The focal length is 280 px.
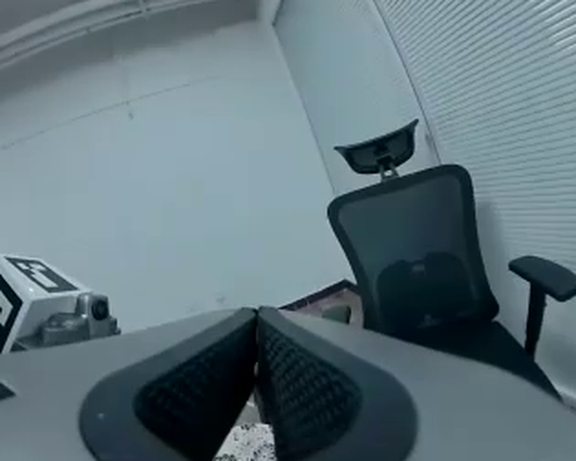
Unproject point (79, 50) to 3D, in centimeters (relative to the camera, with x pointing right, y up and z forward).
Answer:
(-189.8, 156.5, 176.2)

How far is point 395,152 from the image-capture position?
1064 millimetres

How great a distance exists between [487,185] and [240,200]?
1749mm

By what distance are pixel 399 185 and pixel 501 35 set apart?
0.61m

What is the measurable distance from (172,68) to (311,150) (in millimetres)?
1432

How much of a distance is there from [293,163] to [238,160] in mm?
468

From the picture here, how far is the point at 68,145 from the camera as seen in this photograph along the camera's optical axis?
73.16 inches

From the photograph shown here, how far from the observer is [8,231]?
1.77 metres

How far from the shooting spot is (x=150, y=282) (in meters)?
2.14

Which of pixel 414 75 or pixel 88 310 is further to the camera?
pixel 414 75

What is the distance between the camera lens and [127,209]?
6.695 feet

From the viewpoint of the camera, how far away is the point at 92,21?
4.822ft

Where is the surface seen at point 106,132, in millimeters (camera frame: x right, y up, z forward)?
(-1516, 772, 1933)

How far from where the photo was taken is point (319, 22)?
4.671ft

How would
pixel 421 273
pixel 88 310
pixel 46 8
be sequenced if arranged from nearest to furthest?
pixel 88 310
pixel 421 273
pixel 46 8

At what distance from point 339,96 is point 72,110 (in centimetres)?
221.9

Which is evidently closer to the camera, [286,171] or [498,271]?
[498,271]

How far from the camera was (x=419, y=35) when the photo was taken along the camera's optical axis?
86.7cm

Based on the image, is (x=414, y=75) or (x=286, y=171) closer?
(x=414, y=75)

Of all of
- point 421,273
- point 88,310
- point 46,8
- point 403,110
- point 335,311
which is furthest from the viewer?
point 46,8

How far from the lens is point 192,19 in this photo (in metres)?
1.98

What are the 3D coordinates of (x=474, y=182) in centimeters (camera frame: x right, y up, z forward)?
(72.5, 16.2, 96.6)

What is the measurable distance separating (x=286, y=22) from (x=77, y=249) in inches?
100.42
